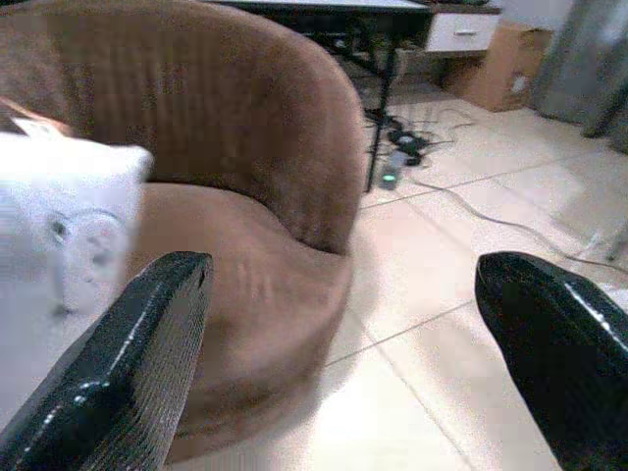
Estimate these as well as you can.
I need to know which of point (275, 195) and point (133, 298) is farther from the camera. Point (275, 195)
I need to know which of point (354, 442) and point (513, 362) is farther from the camera. Point (354, 442)
I need to know which of point (435, 379) and point (544, 379) is farther from the camera. Point (435, 379)
Is the gap between the camera and point (260, 232) smaller than 0.38 meters? No
Tell me how far it is between point (544, 379) and point (354, 442). Measure in m. 0.879 meters
